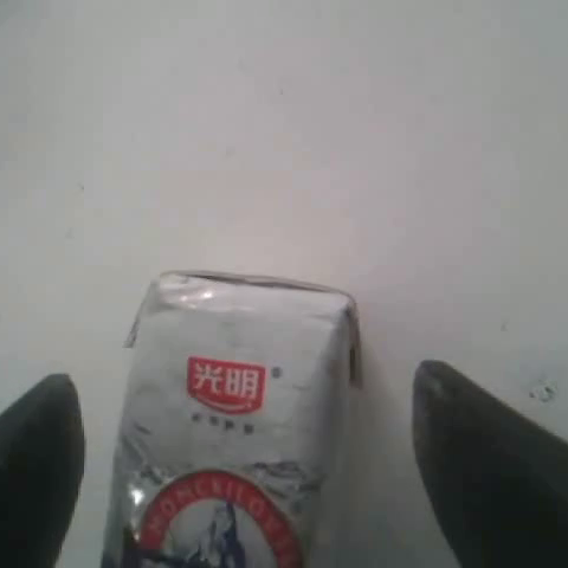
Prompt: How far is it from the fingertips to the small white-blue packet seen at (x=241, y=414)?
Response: 0.3 cm

